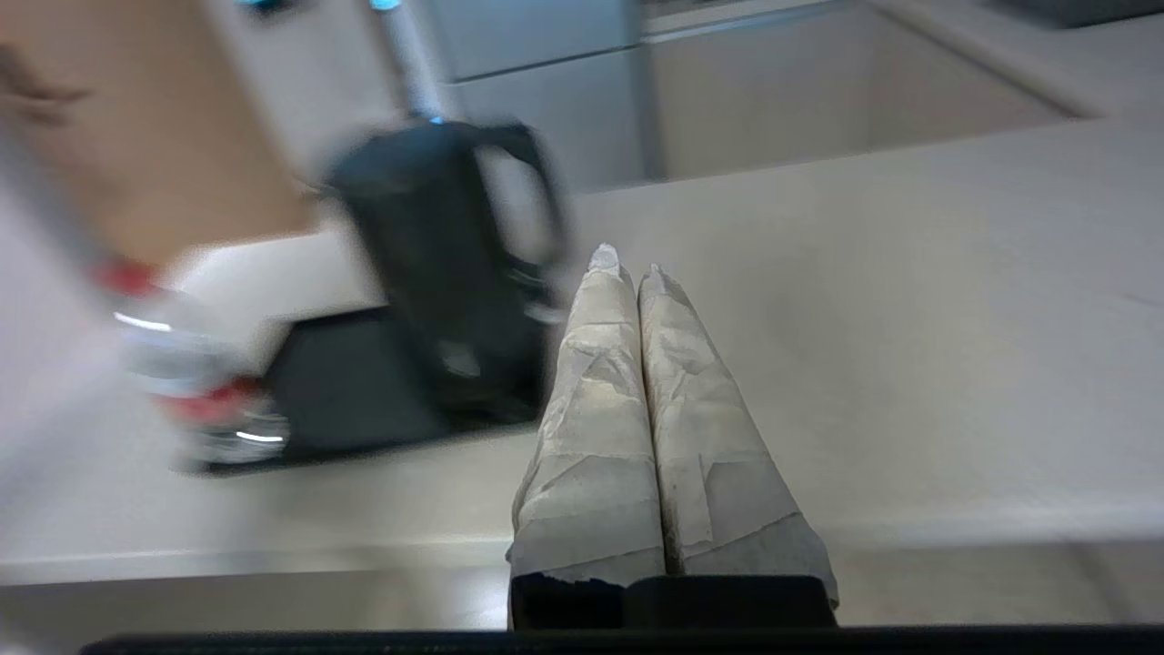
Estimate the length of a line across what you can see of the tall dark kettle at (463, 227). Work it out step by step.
Actual span: about 25.0 cm
Endpoints: (414, 127), (538, 376)
Span in pixels = sqrt((538 - 414)^2 + (376 - 127)^2) = 278 px
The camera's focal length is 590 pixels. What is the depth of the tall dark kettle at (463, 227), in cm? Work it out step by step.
Depth = focal length * actual span / span in pixels = 590 * 25.0 / 278 = 53.1 cm
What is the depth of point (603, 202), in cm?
87.5
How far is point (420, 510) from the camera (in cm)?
49.6
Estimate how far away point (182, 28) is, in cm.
218.8
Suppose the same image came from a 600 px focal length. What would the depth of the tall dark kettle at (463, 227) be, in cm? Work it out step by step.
Depth = focal length * actual span / span in pixels = 600 * 25.0 / 278 = 54.0 cm
